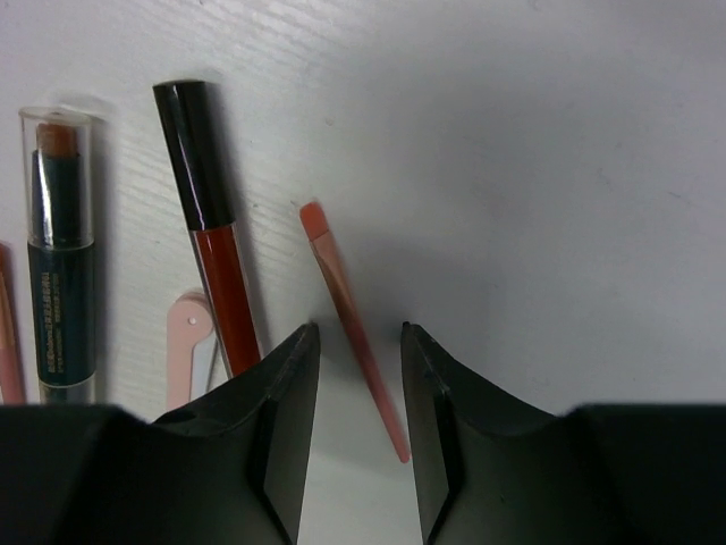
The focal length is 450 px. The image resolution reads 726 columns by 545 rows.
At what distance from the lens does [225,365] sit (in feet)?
0.49

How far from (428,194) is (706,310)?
0.324 ft

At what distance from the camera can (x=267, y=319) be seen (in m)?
0.15

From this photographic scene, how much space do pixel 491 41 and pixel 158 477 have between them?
11.9 cm

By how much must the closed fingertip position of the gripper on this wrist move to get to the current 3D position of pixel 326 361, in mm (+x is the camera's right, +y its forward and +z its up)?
(-11, 5, -10)

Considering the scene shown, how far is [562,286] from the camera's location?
140mm

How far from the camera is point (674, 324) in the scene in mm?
144

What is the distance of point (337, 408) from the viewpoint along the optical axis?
6.35 inches

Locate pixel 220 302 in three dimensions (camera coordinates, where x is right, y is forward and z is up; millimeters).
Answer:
(-42, 135, -10)

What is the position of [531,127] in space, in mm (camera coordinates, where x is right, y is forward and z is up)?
(47, 122, 39)

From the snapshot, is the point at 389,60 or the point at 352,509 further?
the point at 352,509

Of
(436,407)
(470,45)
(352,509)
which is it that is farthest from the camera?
(352,509)

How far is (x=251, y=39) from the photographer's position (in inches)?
4.53

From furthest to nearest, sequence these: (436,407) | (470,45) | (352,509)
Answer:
1. (352,509)
2. (470,45)
3. (436,407)

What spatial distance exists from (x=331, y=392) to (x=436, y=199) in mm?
77

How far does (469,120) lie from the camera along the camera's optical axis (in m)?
0.12

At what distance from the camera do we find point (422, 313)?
0.14 meters

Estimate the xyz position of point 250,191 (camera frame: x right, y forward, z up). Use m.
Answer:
(-0.032, 0.131, 0.023)

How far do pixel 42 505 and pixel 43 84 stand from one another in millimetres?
129

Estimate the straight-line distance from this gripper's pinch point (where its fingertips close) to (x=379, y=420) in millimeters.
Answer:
38

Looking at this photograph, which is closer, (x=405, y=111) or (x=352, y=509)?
(x=405, y=111)

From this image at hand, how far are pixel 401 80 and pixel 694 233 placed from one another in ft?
0.32

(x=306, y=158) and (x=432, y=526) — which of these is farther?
(x=306, y=158)

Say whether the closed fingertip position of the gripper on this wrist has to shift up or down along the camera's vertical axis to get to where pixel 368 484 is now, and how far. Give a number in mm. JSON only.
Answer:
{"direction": "down", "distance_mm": 64}

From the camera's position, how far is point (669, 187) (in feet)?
0.42

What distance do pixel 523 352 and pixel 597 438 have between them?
124 mm

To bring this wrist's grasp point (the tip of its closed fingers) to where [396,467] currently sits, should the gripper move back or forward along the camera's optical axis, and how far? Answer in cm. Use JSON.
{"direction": "forward", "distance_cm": 2.3}
